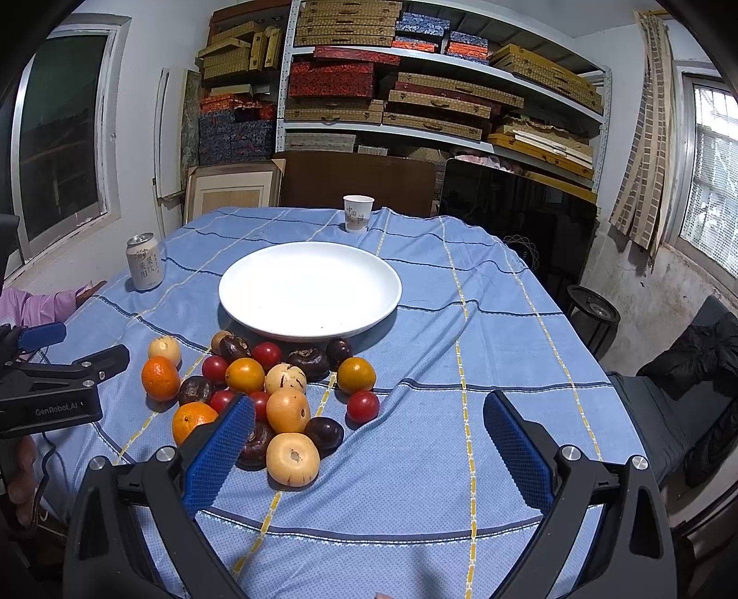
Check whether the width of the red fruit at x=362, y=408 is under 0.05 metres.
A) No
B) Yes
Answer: B
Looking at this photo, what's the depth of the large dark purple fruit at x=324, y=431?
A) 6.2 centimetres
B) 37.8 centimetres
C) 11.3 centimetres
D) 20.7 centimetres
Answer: D
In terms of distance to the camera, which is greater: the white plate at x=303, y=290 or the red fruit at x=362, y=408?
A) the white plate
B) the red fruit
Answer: A
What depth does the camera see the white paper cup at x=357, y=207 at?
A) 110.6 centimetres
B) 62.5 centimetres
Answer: B
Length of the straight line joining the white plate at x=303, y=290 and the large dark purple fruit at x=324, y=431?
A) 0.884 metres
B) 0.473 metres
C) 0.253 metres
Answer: C
